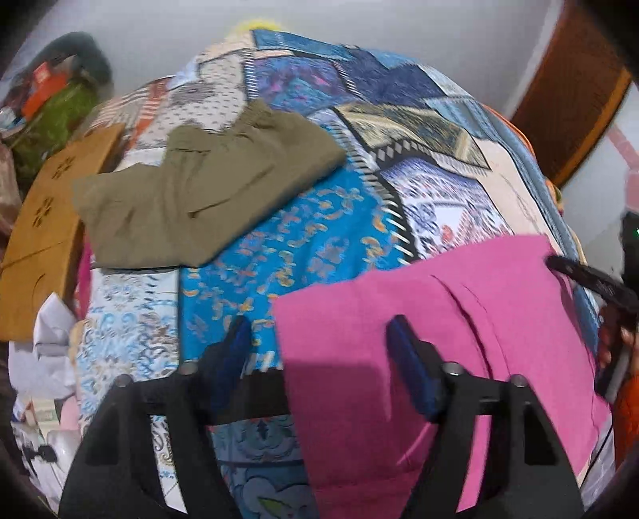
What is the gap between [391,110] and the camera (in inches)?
10.93

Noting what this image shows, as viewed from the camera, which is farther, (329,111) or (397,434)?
(329,111)

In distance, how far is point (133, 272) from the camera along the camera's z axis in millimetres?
205

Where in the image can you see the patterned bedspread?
(320, 239)

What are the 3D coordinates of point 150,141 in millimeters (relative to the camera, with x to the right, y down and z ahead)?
(-287, -196, 305)

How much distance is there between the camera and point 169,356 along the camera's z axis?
0.175 m

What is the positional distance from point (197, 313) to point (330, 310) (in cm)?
14.7

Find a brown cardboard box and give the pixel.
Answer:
[44, 223]

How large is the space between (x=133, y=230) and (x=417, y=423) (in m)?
0.295

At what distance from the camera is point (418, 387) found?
0.231 ft

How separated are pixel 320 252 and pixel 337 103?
255 millimetres

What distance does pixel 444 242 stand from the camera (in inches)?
6.86

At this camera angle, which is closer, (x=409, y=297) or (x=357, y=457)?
(x=357, y=457)

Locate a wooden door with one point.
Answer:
(578, 100)

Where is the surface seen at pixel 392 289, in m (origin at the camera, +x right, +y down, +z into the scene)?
(0.038, 0.017, 0.127)

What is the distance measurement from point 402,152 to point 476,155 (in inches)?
7.33

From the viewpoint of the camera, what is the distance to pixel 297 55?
39.6 centimetres

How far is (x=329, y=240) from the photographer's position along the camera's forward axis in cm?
17.6

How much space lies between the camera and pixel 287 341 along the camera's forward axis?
110 millimetres

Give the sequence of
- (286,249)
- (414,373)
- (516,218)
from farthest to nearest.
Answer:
(516,218) → (286,249) → (414,373)
